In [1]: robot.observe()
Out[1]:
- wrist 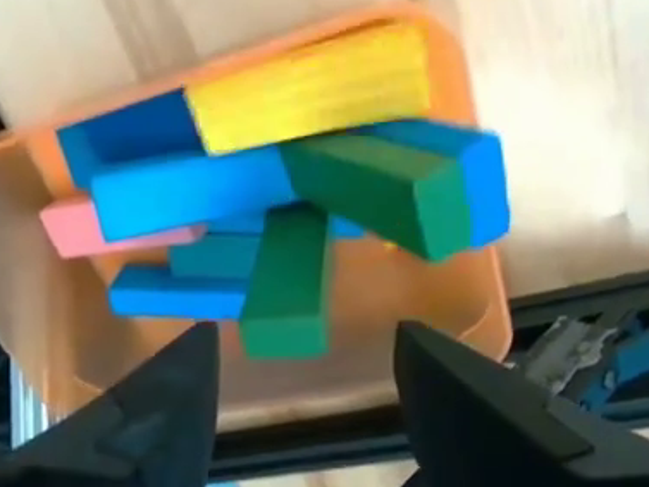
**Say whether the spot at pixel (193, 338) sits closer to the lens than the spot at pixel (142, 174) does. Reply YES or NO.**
YES.

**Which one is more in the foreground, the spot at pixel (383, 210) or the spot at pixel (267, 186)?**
The spot at pixel (383, 210).

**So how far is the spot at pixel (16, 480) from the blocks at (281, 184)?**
~163 millimeters.

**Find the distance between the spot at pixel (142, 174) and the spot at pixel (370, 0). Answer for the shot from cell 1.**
~100 millimeters.

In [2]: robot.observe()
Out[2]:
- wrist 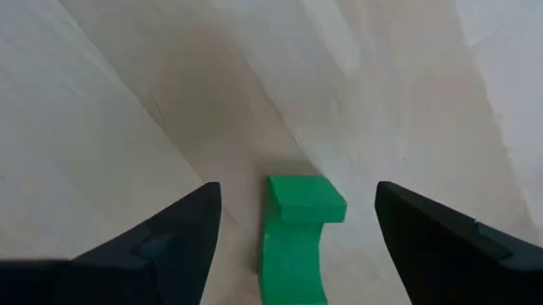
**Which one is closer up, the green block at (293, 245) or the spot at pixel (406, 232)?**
The spot at pixel (406, 232).

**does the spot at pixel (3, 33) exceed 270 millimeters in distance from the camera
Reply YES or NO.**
NO.

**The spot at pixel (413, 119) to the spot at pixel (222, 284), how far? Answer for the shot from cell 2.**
~133 millimeters.

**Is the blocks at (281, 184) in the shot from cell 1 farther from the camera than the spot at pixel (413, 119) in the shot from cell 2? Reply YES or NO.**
YES.

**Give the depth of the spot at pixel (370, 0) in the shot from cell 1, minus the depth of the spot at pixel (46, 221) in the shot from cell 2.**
55 millimeters.

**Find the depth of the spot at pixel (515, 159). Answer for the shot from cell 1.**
~227 millimeters.

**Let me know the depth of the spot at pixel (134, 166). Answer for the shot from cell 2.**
~143 millimeters.

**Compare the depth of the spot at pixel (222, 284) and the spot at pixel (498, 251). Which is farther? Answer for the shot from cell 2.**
The spot at pixel (222, 284).

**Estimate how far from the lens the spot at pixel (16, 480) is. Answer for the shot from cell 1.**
~33 millimeters.

